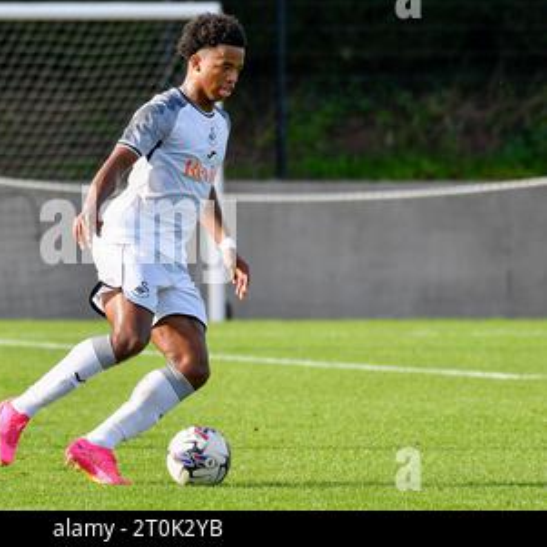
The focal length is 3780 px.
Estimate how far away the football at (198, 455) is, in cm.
1515.6
